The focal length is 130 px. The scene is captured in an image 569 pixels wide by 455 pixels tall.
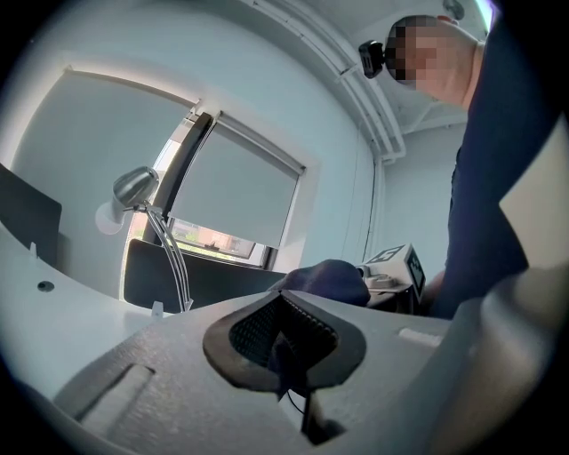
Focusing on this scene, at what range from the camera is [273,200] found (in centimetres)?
89.4

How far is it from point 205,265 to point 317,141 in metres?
1.035

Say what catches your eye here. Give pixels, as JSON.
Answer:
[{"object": "lamp", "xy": [135, 187]}, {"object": "cloth", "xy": [324, 279]}]

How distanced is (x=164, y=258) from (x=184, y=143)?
64.0cm

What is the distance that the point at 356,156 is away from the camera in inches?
49.59

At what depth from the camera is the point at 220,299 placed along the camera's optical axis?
447mm

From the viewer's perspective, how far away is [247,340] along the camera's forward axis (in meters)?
0.065

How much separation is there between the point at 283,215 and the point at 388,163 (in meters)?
1.953

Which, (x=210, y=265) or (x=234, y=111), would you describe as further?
(x=234, y=111)

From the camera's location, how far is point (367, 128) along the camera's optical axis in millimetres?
1341

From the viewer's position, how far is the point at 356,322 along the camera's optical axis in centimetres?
5.8

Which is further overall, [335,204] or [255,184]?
[335,204]

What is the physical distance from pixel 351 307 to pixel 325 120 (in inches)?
53.35

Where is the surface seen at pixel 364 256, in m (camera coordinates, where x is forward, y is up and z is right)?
(1.385, -0.347, 0.911)

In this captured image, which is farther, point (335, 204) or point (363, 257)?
point (363, 257)

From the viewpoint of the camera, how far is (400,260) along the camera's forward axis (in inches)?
4.89

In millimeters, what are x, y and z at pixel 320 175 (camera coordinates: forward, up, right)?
(884, 353, 252)

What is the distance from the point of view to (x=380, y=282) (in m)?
0.134
